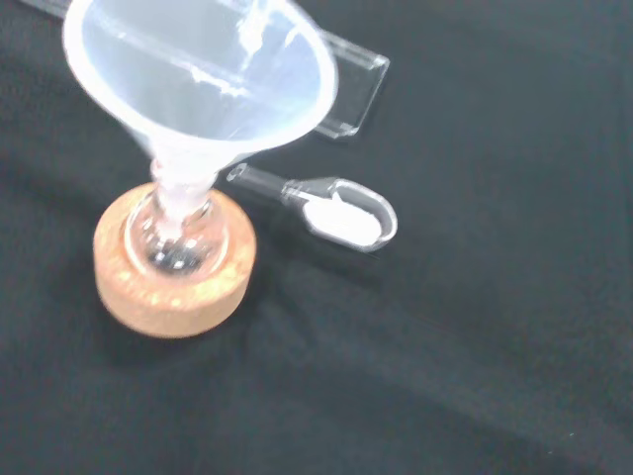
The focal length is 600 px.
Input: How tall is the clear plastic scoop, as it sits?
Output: about 2.7 cm
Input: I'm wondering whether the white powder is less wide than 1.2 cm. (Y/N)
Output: N
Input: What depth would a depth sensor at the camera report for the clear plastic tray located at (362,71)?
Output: about 48.0 cm
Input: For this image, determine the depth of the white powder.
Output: about 37.0 cm
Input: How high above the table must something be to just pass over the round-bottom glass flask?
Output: about 8.0 cm
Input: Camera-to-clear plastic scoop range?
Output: about 37.1 cm
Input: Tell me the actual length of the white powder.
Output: about 4.8 cm
